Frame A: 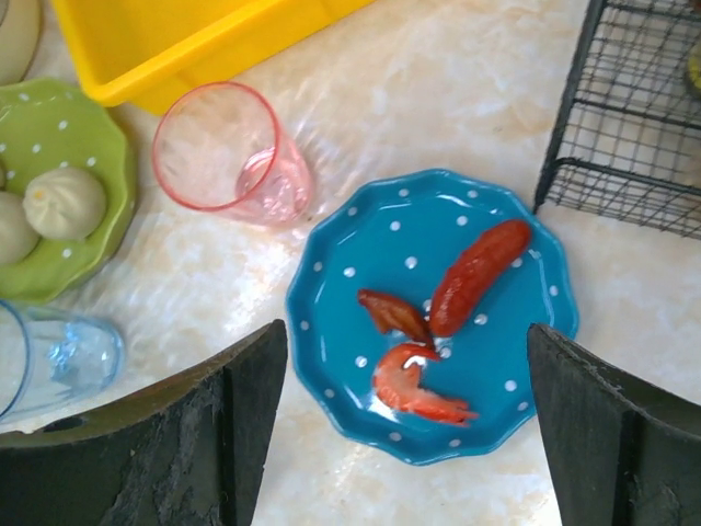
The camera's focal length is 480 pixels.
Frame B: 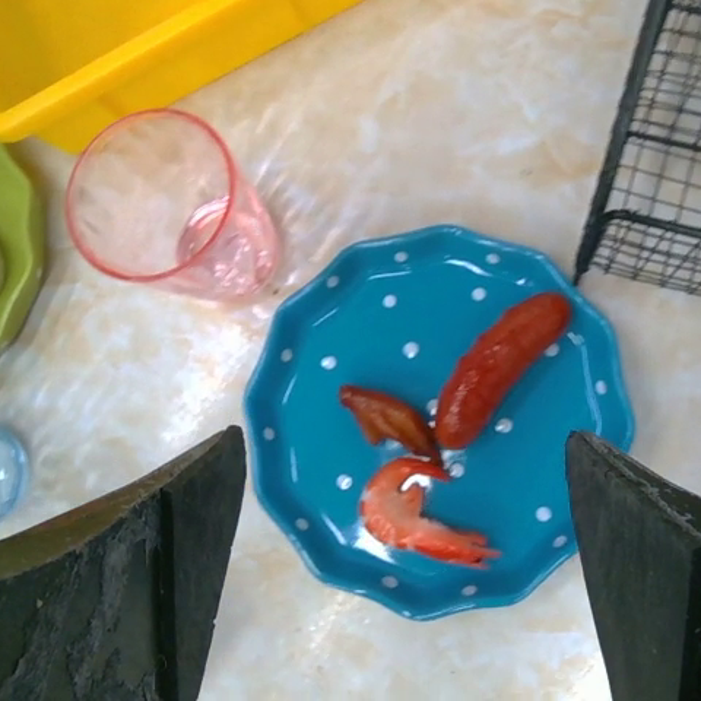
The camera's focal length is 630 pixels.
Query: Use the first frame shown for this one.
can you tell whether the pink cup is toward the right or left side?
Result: Left
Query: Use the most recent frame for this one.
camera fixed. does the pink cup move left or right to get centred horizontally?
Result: Right
